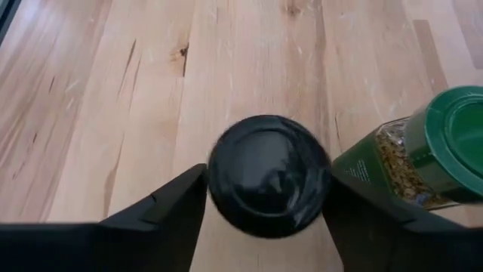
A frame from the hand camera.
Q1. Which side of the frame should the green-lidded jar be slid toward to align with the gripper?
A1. Left.

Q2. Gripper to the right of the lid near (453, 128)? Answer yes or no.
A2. No.

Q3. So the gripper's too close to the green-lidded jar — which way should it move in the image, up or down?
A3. Down.

